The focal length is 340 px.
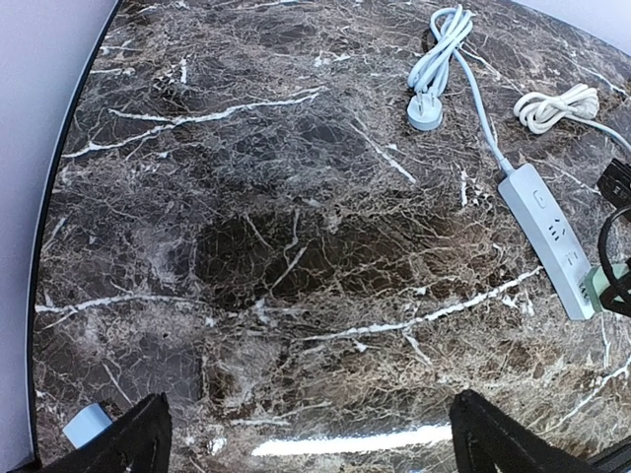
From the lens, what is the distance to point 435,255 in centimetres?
28.9

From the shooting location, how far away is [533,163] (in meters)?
0.326

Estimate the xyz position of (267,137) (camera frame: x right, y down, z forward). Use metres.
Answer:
(-0.038, -0.094, 0.308)

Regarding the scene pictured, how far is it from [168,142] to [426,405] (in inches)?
13.33

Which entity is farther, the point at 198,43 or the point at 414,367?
the point at 198,43

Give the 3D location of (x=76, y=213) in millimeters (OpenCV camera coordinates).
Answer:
(-226, -24, 277)

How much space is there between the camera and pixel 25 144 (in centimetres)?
27.7

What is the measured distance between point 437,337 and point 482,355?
52mm

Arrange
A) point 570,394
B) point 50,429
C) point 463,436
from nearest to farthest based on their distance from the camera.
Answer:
point 463,436
point 50,429
point 570,394

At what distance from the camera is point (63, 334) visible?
247 millimetres

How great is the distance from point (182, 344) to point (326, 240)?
0.149 meters

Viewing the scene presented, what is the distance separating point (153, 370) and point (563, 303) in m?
0.396

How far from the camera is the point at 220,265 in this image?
0.275 metres

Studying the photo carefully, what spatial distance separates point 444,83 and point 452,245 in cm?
18.7

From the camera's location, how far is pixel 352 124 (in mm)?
318

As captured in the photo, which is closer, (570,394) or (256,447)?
(256,447)

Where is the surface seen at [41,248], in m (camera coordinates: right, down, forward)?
(-0.265, 0.011, 0.265)

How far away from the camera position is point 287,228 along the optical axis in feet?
0.941

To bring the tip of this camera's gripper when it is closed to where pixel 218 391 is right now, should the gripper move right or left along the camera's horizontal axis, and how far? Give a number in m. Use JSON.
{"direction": "left", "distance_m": 0.075}

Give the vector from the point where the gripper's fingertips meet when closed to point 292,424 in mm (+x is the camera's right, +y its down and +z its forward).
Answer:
(-15, 97, 153)

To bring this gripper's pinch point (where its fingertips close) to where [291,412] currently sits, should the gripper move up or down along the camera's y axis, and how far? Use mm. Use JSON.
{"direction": "down", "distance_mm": 87}

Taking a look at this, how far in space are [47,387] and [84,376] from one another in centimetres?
4.9

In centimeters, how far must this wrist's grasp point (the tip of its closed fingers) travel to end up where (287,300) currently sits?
18.0

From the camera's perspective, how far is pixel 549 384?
0.860 feet

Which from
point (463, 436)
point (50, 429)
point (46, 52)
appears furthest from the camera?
point (46, 52)

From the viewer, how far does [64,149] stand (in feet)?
0.965
